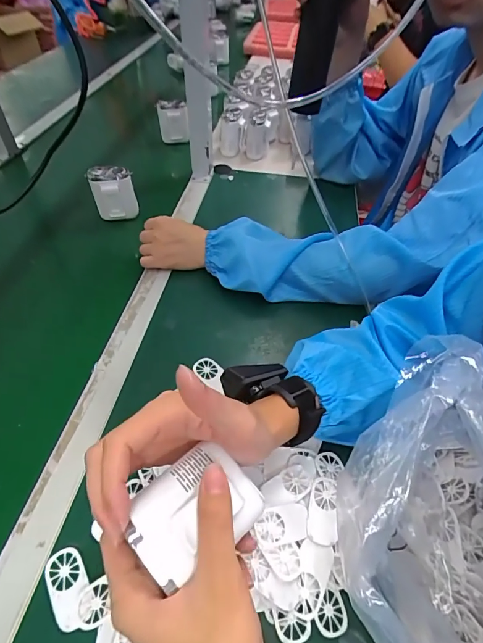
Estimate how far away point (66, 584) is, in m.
0.301
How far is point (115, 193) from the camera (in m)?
0.625
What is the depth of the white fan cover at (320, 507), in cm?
33.5
